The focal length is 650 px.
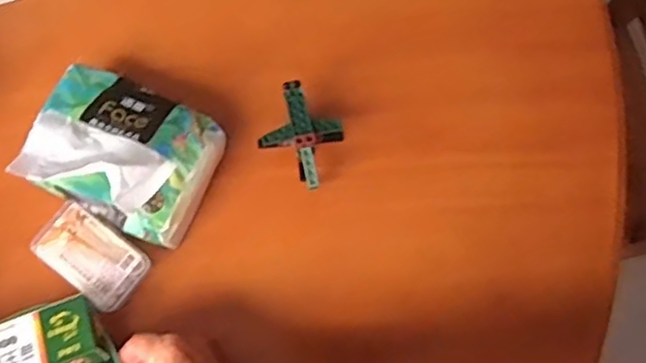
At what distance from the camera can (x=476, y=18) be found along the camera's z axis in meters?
0.586

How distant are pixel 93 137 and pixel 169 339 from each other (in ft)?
0.529

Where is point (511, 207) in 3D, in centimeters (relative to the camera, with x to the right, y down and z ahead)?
(15.4, 2.2, 53.7)

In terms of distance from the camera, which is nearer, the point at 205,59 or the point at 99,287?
the point at 99,287

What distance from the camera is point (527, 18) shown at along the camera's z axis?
58.4 cm

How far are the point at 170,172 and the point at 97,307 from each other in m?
0.118

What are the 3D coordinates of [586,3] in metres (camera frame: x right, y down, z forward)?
(0.227, -0.153, 0.579)

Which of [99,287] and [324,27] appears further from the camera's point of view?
[324,27]

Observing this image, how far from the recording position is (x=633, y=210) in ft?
2.865

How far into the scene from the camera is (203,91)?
561 mm

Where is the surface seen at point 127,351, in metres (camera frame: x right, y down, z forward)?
(-0.144, 0.125, 0.464)

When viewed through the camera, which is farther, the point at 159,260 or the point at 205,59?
the point at 205,59

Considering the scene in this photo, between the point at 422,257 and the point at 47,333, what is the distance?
0.297 m

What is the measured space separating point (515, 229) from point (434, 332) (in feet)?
0.350

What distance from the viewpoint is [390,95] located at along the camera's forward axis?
562 mm

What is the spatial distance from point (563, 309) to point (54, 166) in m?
0.404

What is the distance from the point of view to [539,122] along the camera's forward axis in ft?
1.831

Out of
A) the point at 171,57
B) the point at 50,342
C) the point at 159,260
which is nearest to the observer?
the point at 50,342

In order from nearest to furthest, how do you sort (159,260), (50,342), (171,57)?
1. (50,342)
2. (159,260)
3. (171,57)

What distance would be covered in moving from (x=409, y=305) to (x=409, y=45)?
0.227m

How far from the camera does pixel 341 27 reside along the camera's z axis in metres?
0.577

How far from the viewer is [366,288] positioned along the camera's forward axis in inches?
21.09

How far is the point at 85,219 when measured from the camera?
49.3 centimetres
